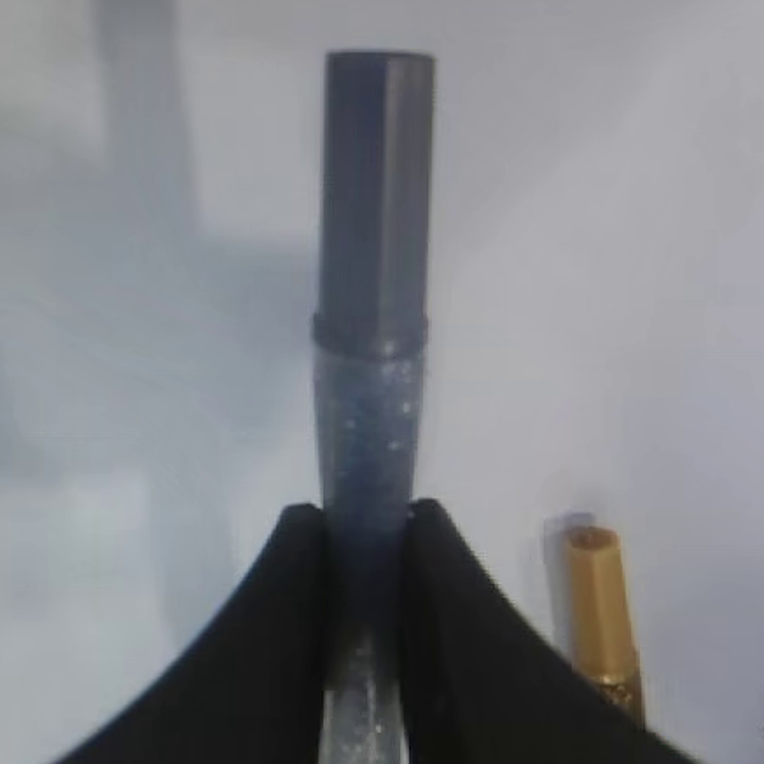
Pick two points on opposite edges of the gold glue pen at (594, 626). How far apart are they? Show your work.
Real span ≈ 1.3 cm
Endpoints: (572, 629), (631, 622)
Span in pixels = sqrt((631 - 572)^2 + (629 - 622)^2) = 59 px
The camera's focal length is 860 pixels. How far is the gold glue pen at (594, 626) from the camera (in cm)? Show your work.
Distance = focal length * real span / span in pixels = 860 * 1.3 / 59 = 18.9 cm
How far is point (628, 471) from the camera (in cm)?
19.2
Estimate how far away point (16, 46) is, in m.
0.150
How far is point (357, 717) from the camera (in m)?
0.116
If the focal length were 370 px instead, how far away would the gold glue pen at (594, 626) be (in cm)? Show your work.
Distance = focal length * real span / span in pixels = 370 * 1.3 / 59 = 8.2 cm
